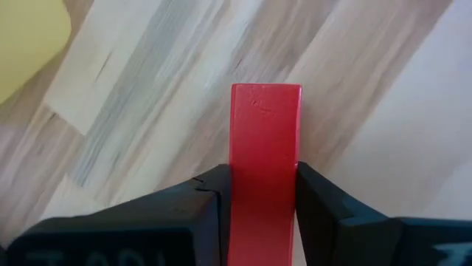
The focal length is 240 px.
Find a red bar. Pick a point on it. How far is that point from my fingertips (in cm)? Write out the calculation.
Where the fingertips would meet: at (260, 177), depth ≈ 11.0 cm
Red bar: at (265, 140), depth ≈ 9.7 cm
Forward = object depth − fingertip depth = 9.7 − 11.0 = -1.3 cm
Right of the fingertips ≈ 0.1 cm
Down from the fingertips ≈ -1.7 cm
Distance = √(forward² + right² + down²) = √((-1.3)² + 0.1² + (-1.7)²) = 2.1 cm
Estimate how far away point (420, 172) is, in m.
0.111
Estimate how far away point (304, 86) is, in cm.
12.3
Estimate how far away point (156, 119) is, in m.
0.142
